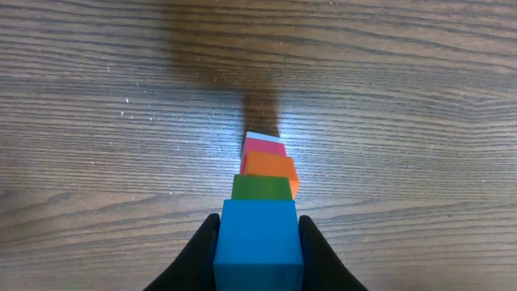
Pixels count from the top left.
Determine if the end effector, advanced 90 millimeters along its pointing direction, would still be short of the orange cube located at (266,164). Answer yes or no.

no

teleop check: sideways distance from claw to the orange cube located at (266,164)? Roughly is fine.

right 4 millimeters

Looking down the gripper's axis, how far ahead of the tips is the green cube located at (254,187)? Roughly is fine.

16 millimeters

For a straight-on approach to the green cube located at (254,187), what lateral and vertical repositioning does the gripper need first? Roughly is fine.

left 2 millimeters, up 8 millimeters

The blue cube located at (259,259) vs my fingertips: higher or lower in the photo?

lower

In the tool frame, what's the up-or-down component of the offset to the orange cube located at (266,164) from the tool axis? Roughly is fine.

up 1 millimeter

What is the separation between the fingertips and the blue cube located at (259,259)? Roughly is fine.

24 millimeters

